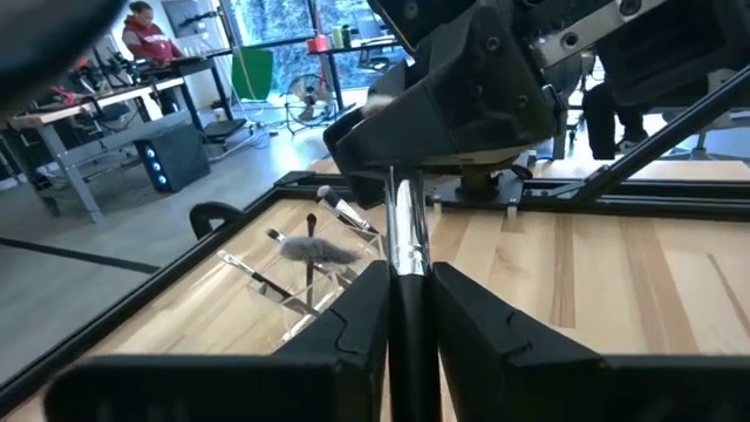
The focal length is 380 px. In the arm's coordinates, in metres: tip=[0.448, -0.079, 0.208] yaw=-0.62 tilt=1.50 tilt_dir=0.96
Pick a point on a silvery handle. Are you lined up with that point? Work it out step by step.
Silvery handle: at (407, 239)
Where the gripper would land if it went straight down: (412, 281)
Error right in the picture ≈ 0.001 m
Error up in the picture ≈ 0.002 m
Picture right, in the arm's axes = (cos(yaw), sin(yaw)) = (cos(-0.62), sin(-0.62)) = (0.814, -0.581)
Picture up, in the arm's axes = (-sin(yaw), cos(yaw)) = (0.581, 0.814)
Move = error right * picture right + error up * picture up = 0.001 * (0.814, -0.581) + 0.002 * (0.581, 0.814) = (0.002, 0.001) m
Target = tip + move = (0.448, -0.079) + (0.002, 0.001) = (0.450, -0.078) m
Distance to move = sqrt(0.002^2 + 0.001^2) = 0.002 m
Lined up (within 0.02 m)? 0.002 < 0.02, so yes
